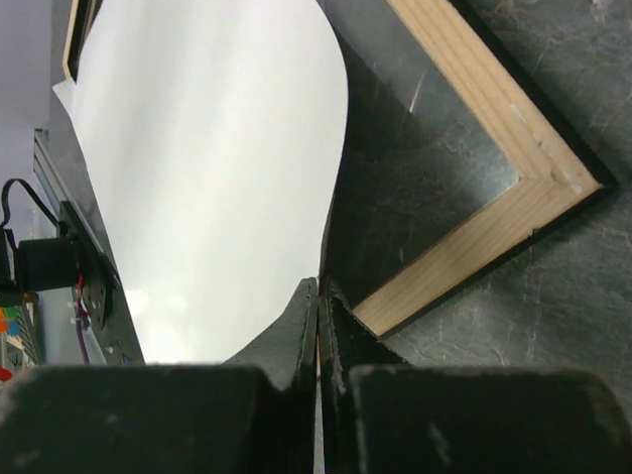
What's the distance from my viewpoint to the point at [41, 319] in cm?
Approximately 76.8 cm.
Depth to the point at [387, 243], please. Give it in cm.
It's roughly 19.0 cm from the lens.
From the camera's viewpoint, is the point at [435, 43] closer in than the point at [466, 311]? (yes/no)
yes
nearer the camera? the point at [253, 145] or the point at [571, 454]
Pretty sure it's the point at [571, 454].
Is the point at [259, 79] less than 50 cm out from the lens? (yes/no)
yes
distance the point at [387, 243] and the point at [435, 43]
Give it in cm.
The distance is about 8.2 cm.
